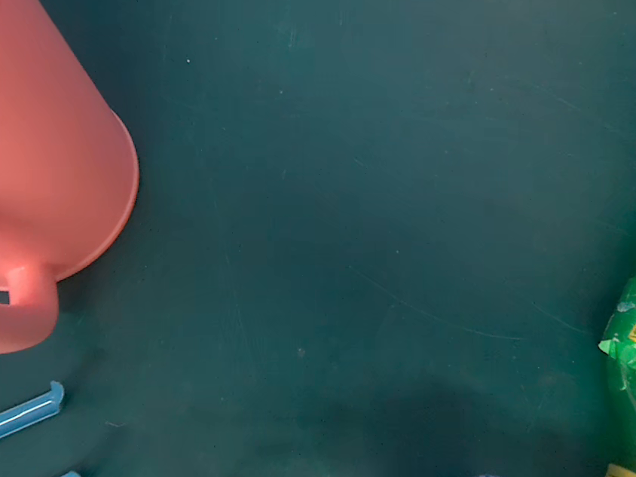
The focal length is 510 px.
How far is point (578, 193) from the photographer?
0.246m

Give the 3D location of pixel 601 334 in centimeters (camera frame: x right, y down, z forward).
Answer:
(13.5, 4.3, 22.5)

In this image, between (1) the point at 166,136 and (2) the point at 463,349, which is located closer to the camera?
(2) the point at 463,349

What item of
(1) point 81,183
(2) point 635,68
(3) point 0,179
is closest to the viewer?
(3) point 0,179

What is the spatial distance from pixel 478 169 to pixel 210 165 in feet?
0.436

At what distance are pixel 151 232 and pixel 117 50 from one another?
0.314ft

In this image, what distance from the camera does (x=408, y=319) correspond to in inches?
9.02

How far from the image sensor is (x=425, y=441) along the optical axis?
21.4cm

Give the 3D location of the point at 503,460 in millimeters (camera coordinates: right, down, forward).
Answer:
(81, 89, 211)

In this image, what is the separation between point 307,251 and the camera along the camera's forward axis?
239 mm

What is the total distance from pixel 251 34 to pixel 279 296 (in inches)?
5.25

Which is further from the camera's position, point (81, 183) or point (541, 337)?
point (541, 337)

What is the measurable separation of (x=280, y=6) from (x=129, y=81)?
0.087 m

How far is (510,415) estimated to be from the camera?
0.217 metres

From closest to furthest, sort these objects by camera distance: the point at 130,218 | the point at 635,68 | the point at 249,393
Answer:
the point at 249,393 < the point at 130,218 < the point at 635,68

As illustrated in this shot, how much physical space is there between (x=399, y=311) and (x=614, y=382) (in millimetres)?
99

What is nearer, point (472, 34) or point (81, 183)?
point (81, 183)

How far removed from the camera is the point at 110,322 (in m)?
0.231

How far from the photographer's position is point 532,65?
10.54 inches

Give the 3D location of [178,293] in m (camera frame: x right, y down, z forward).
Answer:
(-0.060, 0.023, 0.234)

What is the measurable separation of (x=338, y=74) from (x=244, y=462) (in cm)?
17.8

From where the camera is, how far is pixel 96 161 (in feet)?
0.672

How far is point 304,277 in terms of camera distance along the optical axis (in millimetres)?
235
